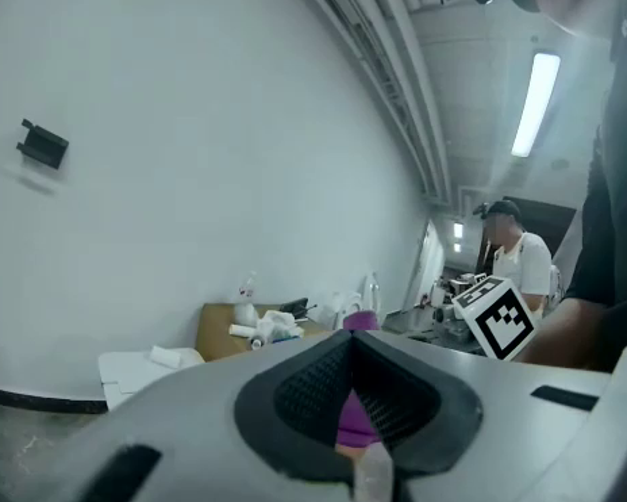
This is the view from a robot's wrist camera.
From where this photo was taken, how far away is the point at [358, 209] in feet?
5.6

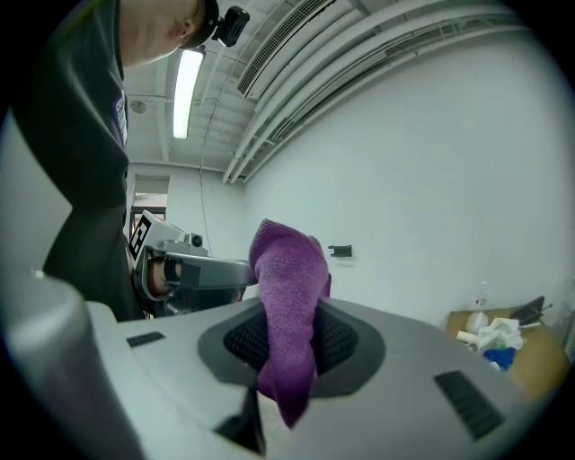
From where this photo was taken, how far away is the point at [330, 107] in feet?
3.6

